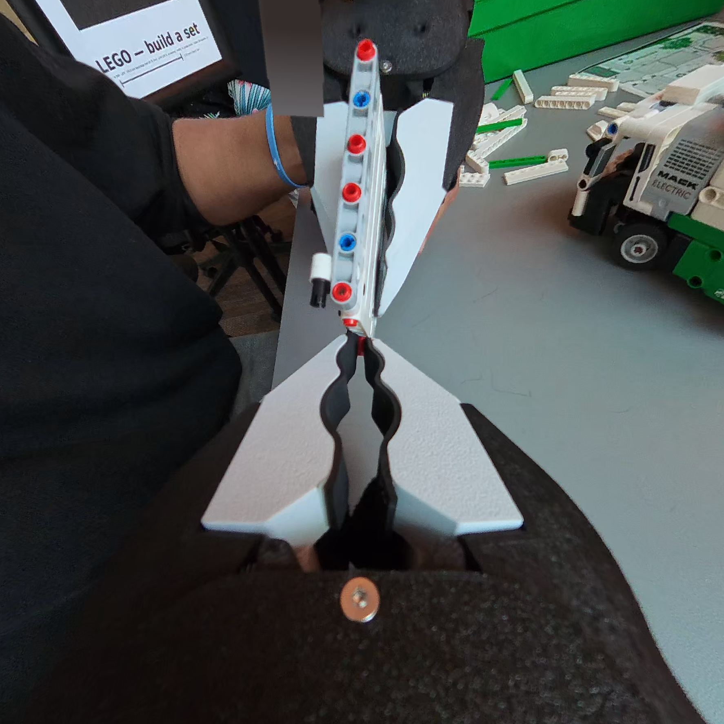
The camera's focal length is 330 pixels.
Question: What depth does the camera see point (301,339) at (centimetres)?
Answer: Roughly 24.2 centimetres.

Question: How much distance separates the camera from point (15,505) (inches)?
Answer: Roughly 7.1 inches.

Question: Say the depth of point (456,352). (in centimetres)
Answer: Roughly 20.2 centimetres.

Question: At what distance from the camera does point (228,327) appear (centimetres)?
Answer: Roughly 143.1 centimetres.

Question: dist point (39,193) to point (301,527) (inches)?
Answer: Roughly 11.0 inches.

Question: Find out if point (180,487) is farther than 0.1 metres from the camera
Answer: No.

